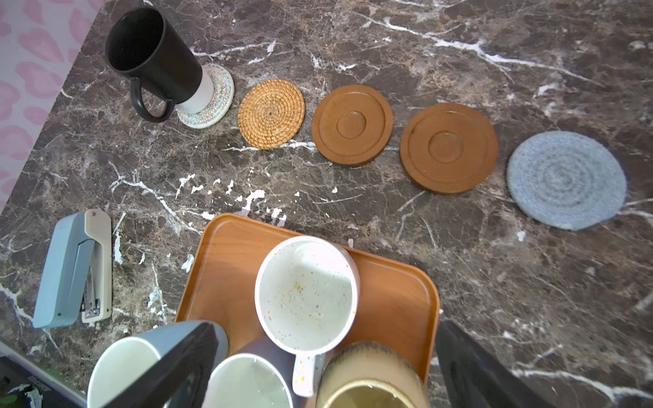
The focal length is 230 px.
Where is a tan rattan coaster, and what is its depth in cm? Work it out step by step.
Pixel: (270, 111)
Opposite edges: (240, 129), (303, 98)
Apparent size = √((303 - 240)² + (129 - 98)²) = 70 px
Actual size ≈ 10.4 cm
Depth = focal length · actual size / apparent size = 230 · 10.4 / 70 = 34.2 cm
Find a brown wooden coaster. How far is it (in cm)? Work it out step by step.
Pixel: (450, 145)
Opposite edges: (449, 103), (449, 193)
Apparent size = 193 - 103 = 90 px
Actual size ≈ 10.8 cm
Depth = focal length · actual size / apparent size = 230 · 10.8 / 90 = 27.6 cm
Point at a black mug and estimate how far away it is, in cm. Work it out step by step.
Pixel: (146, 67)
Opposite edges: (130, 86), (186, 45)
Apparent size = √((186 - 130)² + (86 - 45)²) = 69 px
Actual size ≈ 8.4 cm
Depth = focal length · actual size / apparent size = 230 · 8.4 / 69 = 28.0 cm
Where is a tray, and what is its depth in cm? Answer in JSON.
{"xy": [398, 313], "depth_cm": 26.0}
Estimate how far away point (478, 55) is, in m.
0.303
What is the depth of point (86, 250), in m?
0.326
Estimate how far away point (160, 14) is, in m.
0.282
